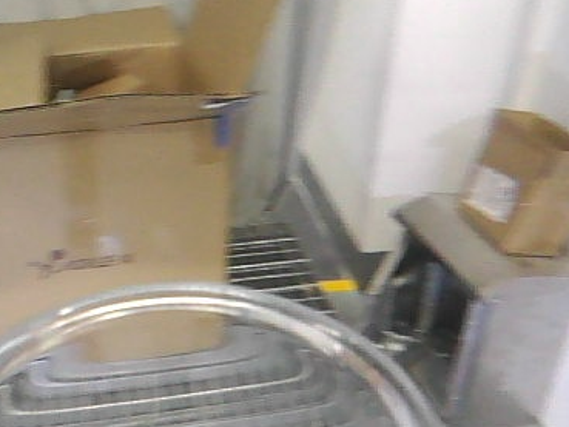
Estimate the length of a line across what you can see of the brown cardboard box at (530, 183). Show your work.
Physical span ≈ 26.0 cm
Opposite edges: (501, 250), (556, 124)
Apparent span = sqrt((556 - 501)^2 + (250 - 124)^2) = 137 px
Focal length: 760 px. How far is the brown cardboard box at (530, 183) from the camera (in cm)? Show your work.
Depth = focal length * physical span / apparent span = 760 * 26.0 / 137 = 144.2 cm
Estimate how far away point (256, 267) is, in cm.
166.6
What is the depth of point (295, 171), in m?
1.89
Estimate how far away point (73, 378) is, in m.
0.14
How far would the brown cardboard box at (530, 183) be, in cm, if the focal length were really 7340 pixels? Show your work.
Depth = focal length * physical span / apparent span = 7340 * 26.0 / 137 = 1393.0 cm
